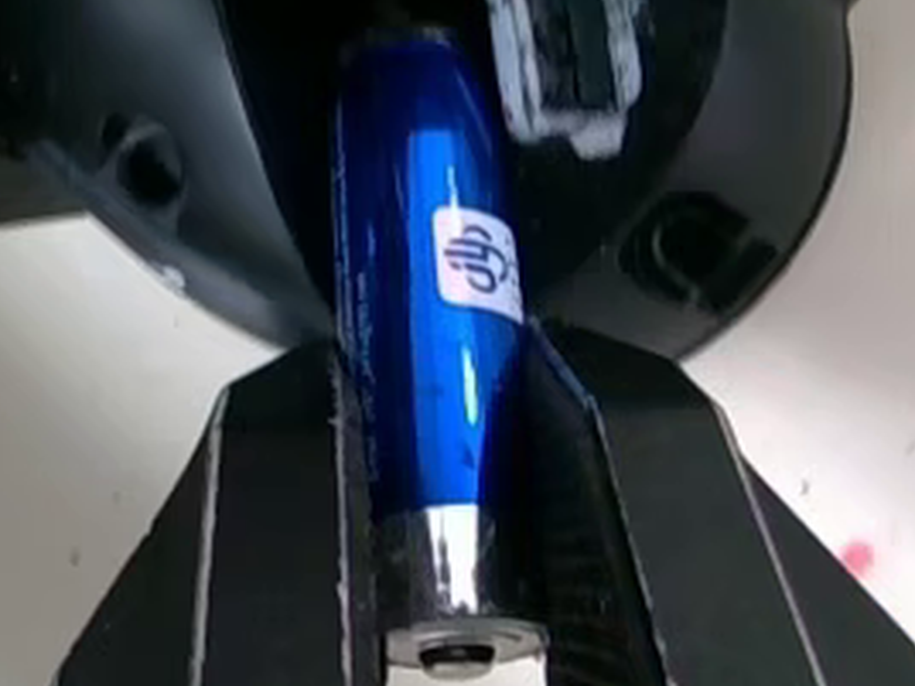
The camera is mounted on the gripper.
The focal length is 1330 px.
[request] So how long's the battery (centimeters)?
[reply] 4.8
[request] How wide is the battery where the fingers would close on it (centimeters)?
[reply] 1.3
